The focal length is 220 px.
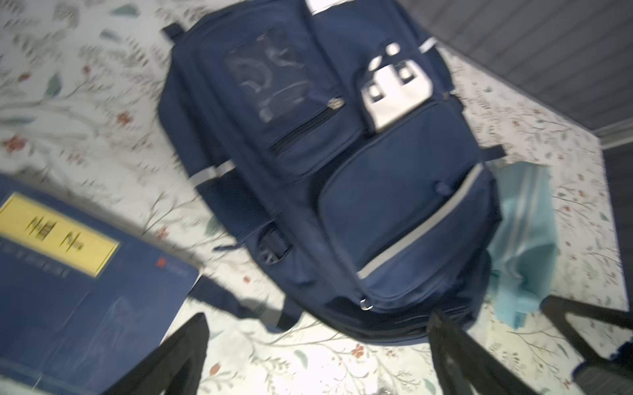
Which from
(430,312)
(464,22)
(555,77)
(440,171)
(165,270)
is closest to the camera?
(165,270)

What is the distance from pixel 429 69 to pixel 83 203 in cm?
44.5

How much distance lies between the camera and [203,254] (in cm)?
24.5

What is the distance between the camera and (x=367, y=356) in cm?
27.6

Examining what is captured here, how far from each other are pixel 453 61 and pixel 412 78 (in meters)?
0.241

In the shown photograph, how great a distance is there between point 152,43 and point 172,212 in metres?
0.202

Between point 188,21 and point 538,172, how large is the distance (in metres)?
0.568

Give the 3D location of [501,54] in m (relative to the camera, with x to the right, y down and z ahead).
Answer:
(0.402, -0.288, 0.478)

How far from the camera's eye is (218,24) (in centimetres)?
22.6

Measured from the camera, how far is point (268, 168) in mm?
228

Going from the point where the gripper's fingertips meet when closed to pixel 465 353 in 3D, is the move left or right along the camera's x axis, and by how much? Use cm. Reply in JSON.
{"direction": "right", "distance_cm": 4.8}

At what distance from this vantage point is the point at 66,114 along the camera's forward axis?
0.761ft

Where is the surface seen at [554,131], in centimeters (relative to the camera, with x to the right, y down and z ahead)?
(55.2, -14.3, 51.3)

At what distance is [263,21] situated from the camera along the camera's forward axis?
240 mm

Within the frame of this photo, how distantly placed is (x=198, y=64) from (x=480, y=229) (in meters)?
0.372

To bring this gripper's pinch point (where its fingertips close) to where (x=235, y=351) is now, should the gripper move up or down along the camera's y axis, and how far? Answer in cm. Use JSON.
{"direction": "down", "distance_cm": 10.3}

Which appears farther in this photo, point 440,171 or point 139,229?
point 440,171

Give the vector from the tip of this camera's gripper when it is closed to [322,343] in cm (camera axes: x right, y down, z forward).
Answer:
(0.8, 11.2, 16.9)

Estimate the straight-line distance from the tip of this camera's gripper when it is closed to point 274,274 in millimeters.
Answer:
152

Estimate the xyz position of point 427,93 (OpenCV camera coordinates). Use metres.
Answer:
(0.150, -0.131, 0.300)

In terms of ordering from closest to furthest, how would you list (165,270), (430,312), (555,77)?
1. (165,270)
2. (430,312)
3. (555,77)

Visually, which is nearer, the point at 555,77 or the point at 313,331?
the point at 313,331

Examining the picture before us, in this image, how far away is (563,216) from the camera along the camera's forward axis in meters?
0.455

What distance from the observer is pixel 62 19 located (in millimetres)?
249

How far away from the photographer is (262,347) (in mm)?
244

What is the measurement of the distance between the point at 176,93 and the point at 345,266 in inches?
9.66

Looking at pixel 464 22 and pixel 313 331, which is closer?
pixel 313 331
